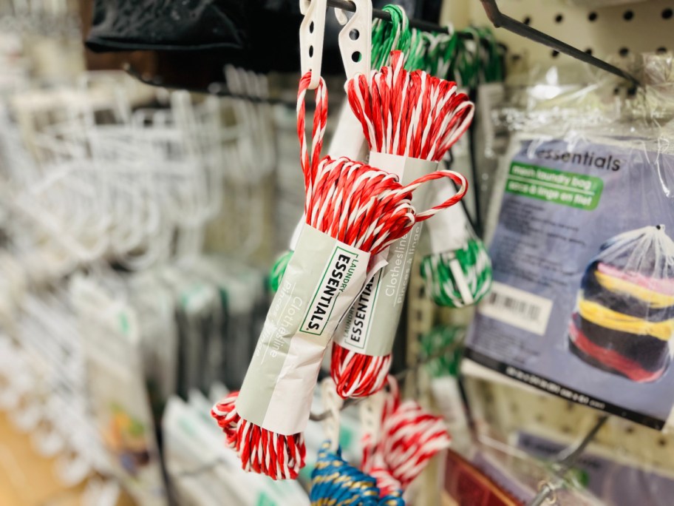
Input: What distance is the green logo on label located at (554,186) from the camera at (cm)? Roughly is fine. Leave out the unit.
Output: 46
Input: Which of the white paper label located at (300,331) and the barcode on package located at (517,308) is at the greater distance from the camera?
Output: barcode on package
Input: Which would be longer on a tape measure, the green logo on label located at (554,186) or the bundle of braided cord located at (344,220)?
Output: bundle of braided cord
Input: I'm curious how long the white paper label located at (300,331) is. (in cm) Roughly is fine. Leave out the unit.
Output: 12
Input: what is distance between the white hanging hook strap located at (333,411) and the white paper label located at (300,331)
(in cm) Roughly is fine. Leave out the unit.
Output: 10
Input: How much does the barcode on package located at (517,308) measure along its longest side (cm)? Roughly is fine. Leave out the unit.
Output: 5
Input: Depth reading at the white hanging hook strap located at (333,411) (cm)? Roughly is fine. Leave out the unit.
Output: 43
